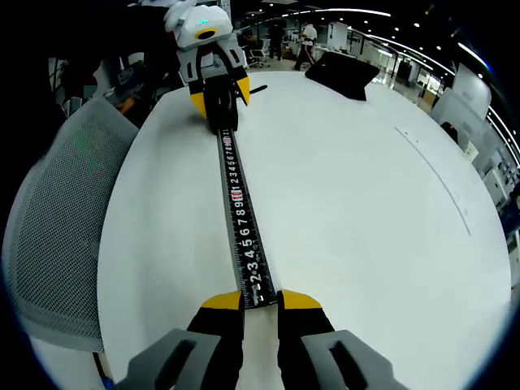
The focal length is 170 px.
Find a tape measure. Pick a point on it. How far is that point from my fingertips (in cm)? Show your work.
Where the fingertips would meet: pixel (266, 284), depth ≈ 12.5 cm
Tape measure: pixel (252, 267), depth ≈ 12.7 cm
Forward = object depth - fingertip depth = 12.7 - 12.5 = 0.2 cm
Right of the fingertips ≈ -1.1 cm
Down from the fingertips ≈ -1.4 cm
Distance = √(forward² + right² + down²) = √(0.2² + (-1.1)² + (-1.4)²) = 1.8 cm
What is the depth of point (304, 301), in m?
0.085
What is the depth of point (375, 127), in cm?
25.7
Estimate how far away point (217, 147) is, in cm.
22.9
